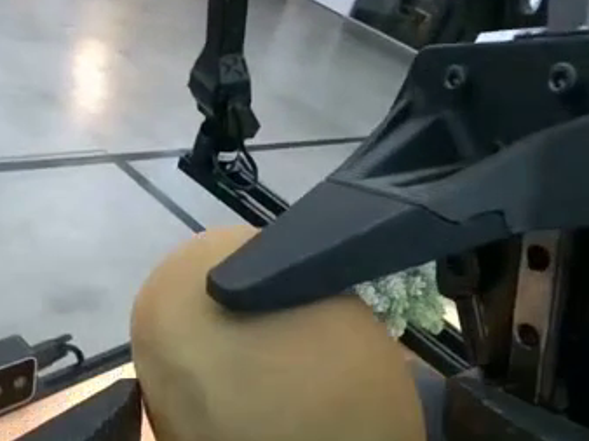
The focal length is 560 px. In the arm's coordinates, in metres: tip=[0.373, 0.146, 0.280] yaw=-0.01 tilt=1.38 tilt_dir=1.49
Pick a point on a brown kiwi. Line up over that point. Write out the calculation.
Brown kiwi: at (277, 407)
Going straight down, the gripper lands at: (289, 399)
Offset right in the image ≈ -0.008 m
Offset up in the image ≈ -0.015 m
Image right, in the arm's axes = (cos(yaw), sin(yaw)) = (cos(-0.01), sin(-0.01)) = (1.000, -0.010)
Image up, in the arm's axes = (-sin(yaw), cos(yaw)) = (0.010, 1.000)
Move = offset right × image right + offset up × image up = -0.008 × (1.000, -0.010) + (-0.015) × (0.010, 1.000) = (-0.008, -0.015) m
Goal = tip + move = (0.373, 0.146) + (-0.008, -0.015) = (0.365, 0.131) m
Distance to move = √((-0.008)² + (-0.015)²) = 0.017 m
Lined up to begin with (within 0.02 m)? 0.017 < 0.02, so yes
